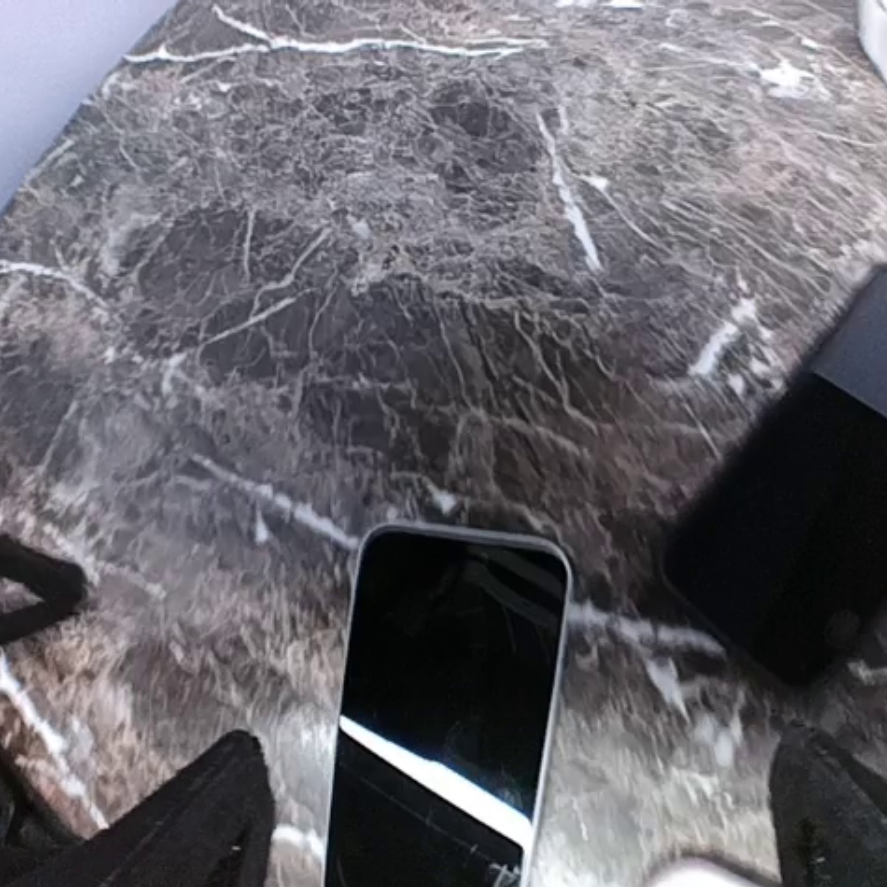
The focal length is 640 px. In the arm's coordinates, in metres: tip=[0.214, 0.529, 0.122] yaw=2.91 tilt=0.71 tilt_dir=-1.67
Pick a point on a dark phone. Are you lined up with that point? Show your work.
Dark phone: pixel (818, 518)
Spot straight below the gripper: (561, 695)
Offset right in the image ≈ 0.084 m
Offset up in the image ≈ 0.054 m
Image right, in the arm's axes = (cos(yaw), sin(yaw)) = (cos(2.91), sin(2.91)) = (-0.973, 0.230)
Image up, in the arm's axes = (-sin(yaw), cos(yaw)) = (-0.230, -0.973)
Move = offset right × image right + offset up × image up = 0.084 × (-0.973, 0.230) + 0.054 × (-0.230, -0.973) = (-0.094, -0.033) m
New position = tip + move = (0.214, 0.529) + (-0.094, -0.033) = (0.120, 0.496) m
Distance to move = √((-0.094)² + (-0.033)²) = 0.100 m
Lined up (within 0.02 m)? 0.100 ≥ 0.02, so no
